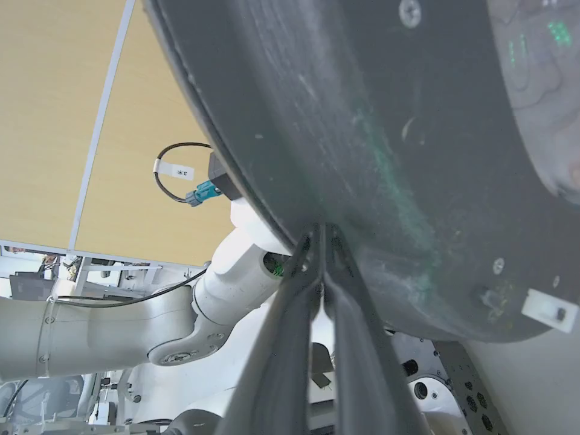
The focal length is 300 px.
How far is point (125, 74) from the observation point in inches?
40.95

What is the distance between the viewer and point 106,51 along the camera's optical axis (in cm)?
102.1

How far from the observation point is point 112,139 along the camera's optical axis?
104.4 centimetres

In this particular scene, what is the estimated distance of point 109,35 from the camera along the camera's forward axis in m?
0.994

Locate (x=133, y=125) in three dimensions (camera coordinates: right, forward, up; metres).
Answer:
(-0.533, 1.056, 0.317)

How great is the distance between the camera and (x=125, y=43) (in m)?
0.988

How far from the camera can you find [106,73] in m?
1.038

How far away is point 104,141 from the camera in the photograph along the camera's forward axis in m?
1.040

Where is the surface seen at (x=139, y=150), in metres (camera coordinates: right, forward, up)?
(-0.507, 1.046, 0.228)

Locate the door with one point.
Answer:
[385, 150]

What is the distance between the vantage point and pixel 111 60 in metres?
1.030
